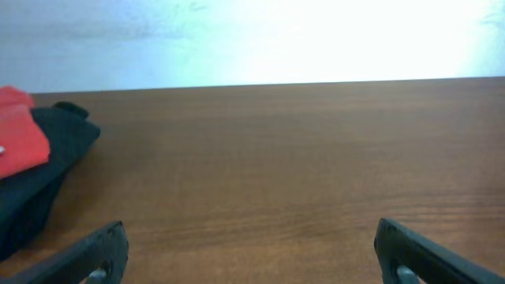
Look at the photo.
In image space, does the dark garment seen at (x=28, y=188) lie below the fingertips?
no
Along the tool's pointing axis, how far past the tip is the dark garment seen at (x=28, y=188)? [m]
0.139 m
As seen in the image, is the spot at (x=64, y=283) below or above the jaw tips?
below
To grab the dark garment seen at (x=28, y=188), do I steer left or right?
left
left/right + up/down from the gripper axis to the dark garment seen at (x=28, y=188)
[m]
0.229 m to the left, 0.083 m down
